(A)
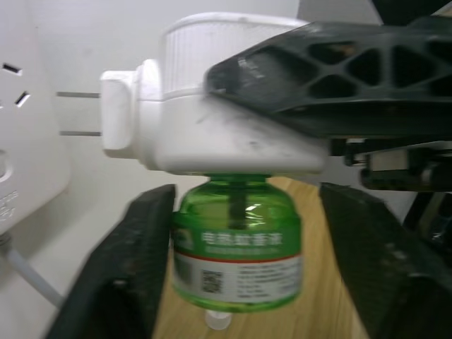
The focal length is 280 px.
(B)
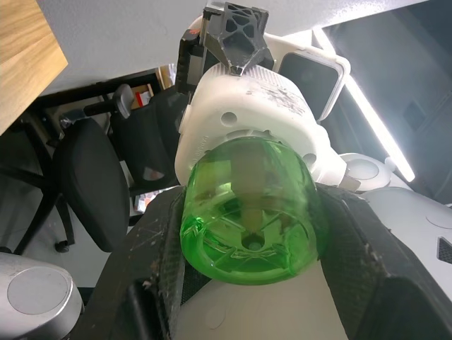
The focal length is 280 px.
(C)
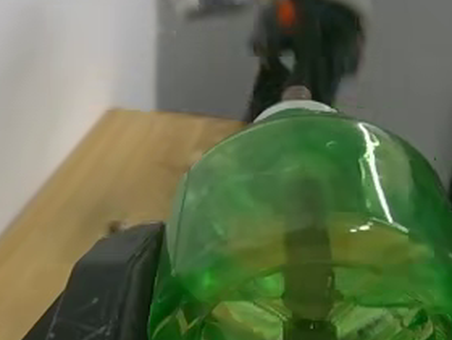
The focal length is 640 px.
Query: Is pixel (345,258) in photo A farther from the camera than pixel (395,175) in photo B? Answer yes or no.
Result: No.
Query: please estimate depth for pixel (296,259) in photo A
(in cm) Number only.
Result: 8.5
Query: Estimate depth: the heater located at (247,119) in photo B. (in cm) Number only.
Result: 9.3
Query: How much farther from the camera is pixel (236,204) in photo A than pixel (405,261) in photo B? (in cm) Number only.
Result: 2.0
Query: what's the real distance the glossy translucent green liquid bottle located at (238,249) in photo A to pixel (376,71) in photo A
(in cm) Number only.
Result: 5.6
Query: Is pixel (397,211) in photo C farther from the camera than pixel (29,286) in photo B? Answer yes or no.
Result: No.
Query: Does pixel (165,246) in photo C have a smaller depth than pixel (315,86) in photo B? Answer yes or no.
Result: Yes.
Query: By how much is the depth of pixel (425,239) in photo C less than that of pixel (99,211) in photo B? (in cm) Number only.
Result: 83.1
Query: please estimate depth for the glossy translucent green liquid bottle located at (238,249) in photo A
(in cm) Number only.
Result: 7.8
